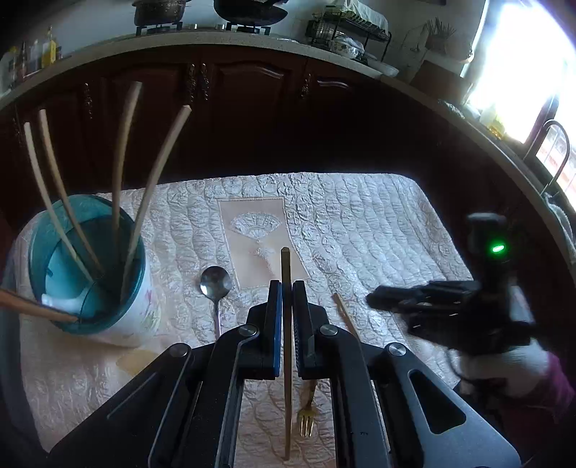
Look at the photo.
> For this photo, is pixel (425, 215) or pixel (389, 254) closer to the camera?
pixel (389, 254)
> What's the distance from my viewpoint to pixel (279, 85)?
71.8 centimetres
> Does pixel (313, 124) appear deeper in the image than pixel (404, 114)?
yep
> Could you figure out which of pixel (165, 97) and pixel (440, 185) is farther away?
pixel (440, 185)
> Straight-line distance, pixel (404, 114) to pixel (279, 85)?
52.5 centimetres
> Say how far pixel (313, 124) is from pixel (425, 215).
68.7 centimetres
